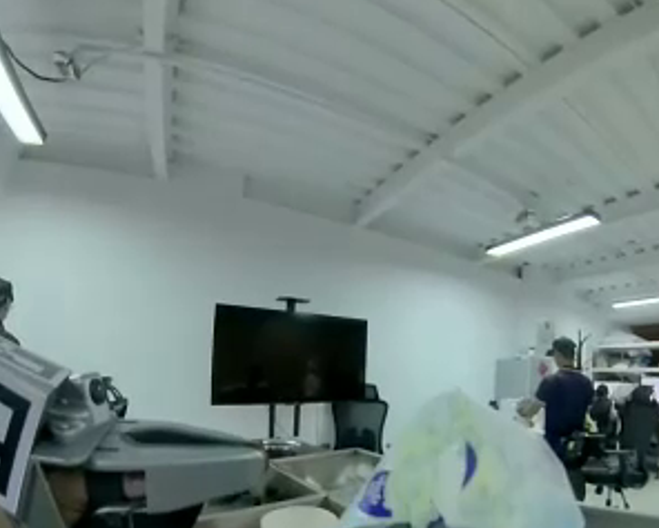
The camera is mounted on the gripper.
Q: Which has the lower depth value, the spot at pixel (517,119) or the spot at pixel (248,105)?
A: The spot at pixel (517,119).
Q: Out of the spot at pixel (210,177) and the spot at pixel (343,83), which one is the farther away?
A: The spot at pixel (210,177).
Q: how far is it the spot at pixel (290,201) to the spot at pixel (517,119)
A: 7.1 ft.
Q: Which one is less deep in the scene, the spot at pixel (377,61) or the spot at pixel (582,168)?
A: The spot at pixel (377,61).
